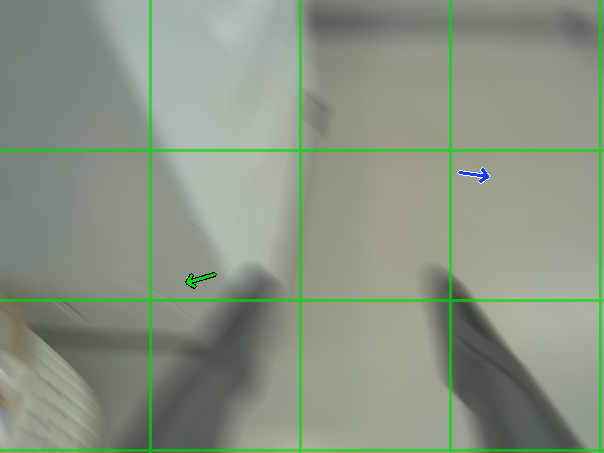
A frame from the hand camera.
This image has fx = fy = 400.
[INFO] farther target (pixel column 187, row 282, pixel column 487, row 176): pixel column 487, row 176
